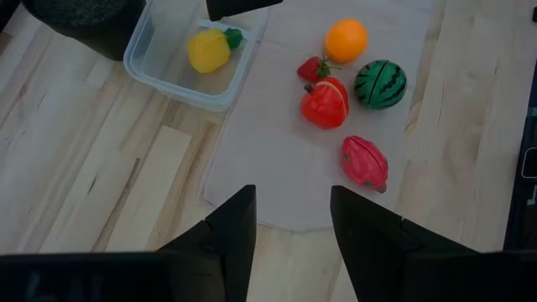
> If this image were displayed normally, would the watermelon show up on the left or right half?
right
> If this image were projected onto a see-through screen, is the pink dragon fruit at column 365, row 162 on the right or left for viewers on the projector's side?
right
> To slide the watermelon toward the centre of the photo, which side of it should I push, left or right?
right
